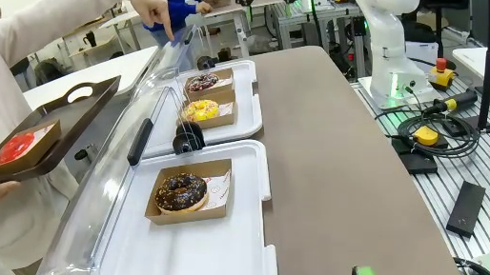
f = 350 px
| the chocolate donut seen at <182, 192> - width | 9.0 centimetres |
| the brown cardboard tray seen at <220, 167> z distance from camera | 63.5 centimetres |
| measured depth of the white tray seen at <212, 267> | 48.4 centimetres |
